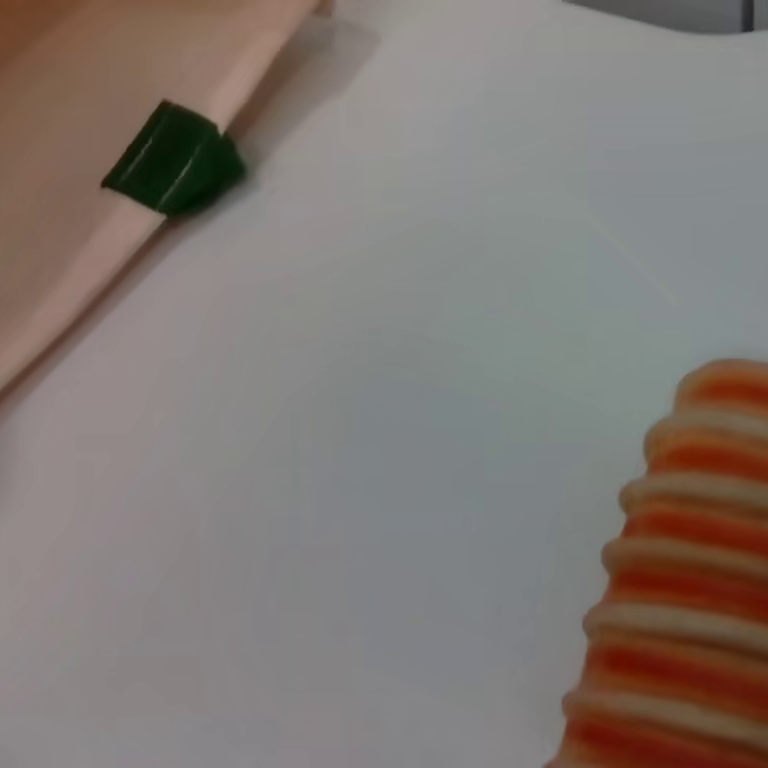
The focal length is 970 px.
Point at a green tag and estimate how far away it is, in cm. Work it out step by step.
Position in the image: (181, 164)
Edges: (152, 206), (214, 123)
Size in pixels = √((214 − 152)² + (206 − 123)²) = 104 px
Actual size ≈ 3.8 cm
Depth = focal length × actual size / size in pixels = 970 × 3.8 / 104 = 35.4 cm
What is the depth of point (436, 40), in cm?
37.0
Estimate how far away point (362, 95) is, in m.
0.36
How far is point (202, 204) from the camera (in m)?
0.35
